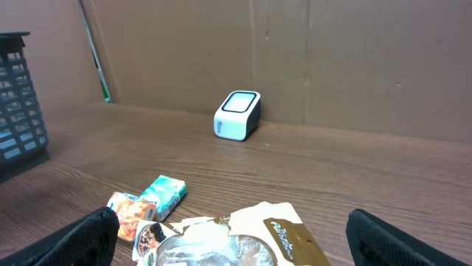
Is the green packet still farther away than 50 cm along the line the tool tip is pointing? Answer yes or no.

No.

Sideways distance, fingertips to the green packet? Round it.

Left by 11 cm.

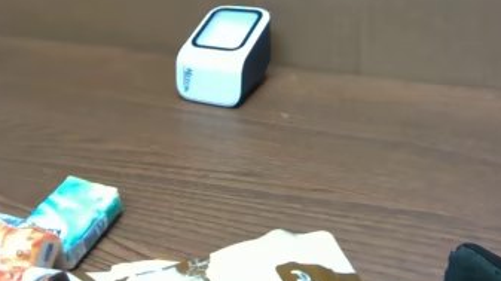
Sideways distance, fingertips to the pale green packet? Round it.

Left by 11 cm.

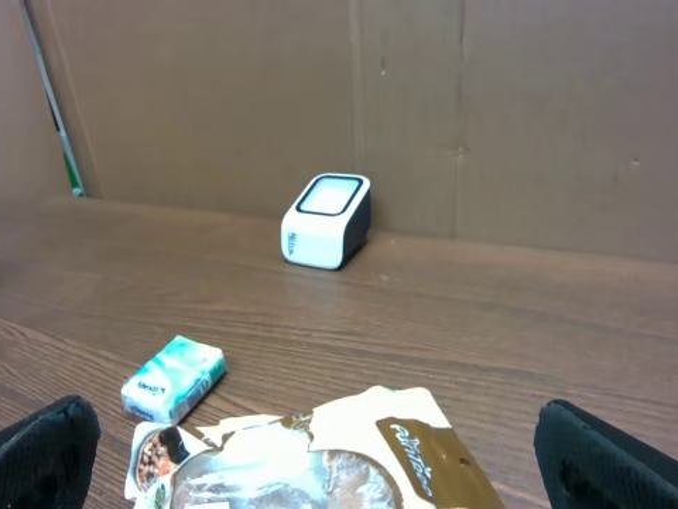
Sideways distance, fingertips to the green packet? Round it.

Left by 12 cm.

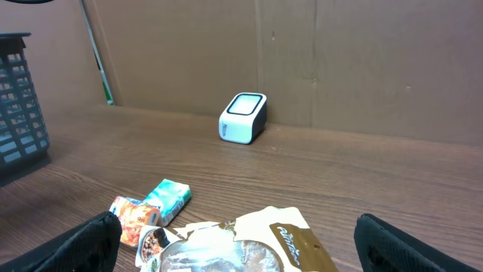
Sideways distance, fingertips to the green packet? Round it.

Left by 11 cm.

